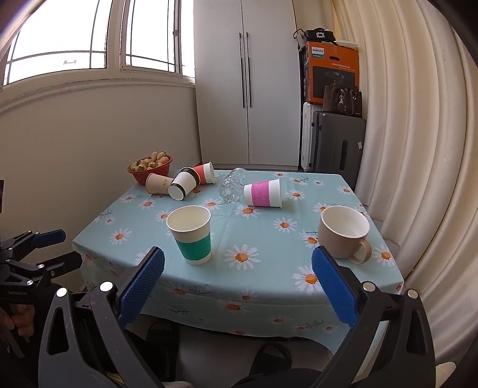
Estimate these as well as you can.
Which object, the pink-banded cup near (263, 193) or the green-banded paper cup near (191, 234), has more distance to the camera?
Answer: the pink-banded cup
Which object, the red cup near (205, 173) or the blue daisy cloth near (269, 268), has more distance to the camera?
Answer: the red cup
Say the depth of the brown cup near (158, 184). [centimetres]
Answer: 53.7 centimetres
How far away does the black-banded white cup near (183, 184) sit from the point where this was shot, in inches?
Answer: 20.4 inches
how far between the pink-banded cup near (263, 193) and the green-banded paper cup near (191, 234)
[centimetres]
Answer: 22.8 centimetres
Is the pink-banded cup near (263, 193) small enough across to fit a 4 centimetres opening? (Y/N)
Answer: N
